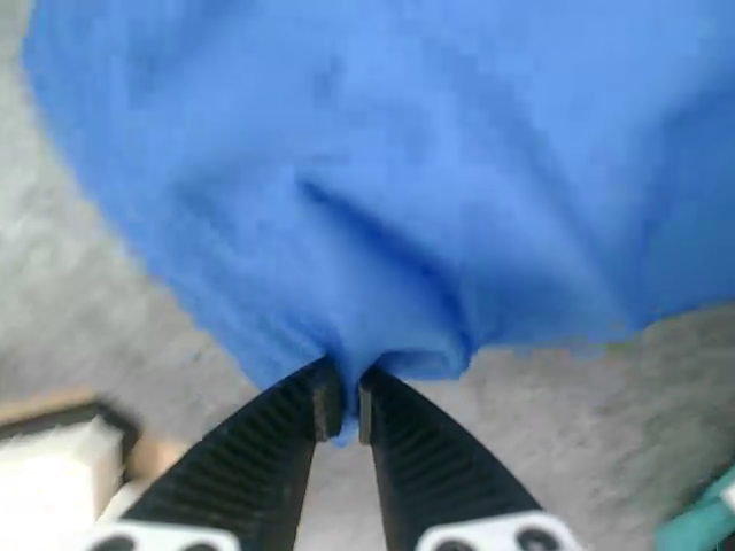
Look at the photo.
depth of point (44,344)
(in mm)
153

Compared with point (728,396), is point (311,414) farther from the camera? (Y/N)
N.

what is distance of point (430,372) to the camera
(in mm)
134

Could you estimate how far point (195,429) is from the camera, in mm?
166

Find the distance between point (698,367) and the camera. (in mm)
146

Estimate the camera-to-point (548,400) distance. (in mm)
154

